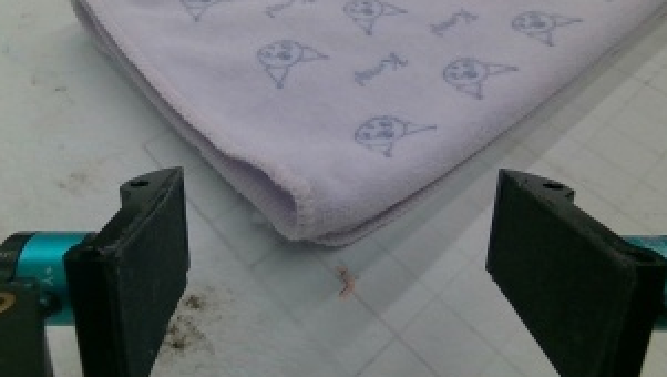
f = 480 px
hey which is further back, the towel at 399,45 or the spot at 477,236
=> the towel at 399,45
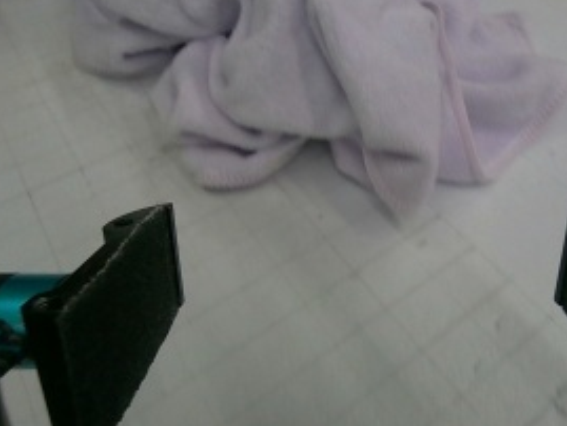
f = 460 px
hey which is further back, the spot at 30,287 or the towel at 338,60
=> the towel at 338,60
